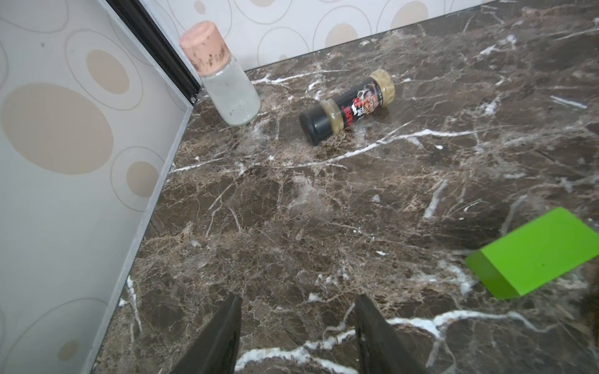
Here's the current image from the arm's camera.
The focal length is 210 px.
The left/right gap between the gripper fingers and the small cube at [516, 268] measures 137 millimetres to the right.
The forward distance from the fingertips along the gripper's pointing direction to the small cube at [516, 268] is 32 millimetres.
